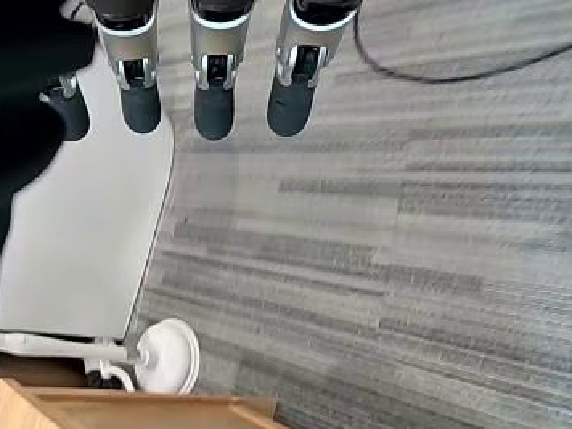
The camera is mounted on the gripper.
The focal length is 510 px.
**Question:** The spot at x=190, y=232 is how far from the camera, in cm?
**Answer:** 88.6cm

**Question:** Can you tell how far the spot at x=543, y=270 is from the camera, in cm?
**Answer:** 62.6cm

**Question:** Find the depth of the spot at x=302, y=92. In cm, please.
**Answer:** 17.3cm

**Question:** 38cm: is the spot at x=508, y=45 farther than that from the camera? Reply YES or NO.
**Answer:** YES

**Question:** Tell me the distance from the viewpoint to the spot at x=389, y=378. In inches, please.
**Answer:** 26.4in

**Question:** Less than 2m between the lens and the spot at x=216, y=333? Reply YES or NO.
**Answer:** YES

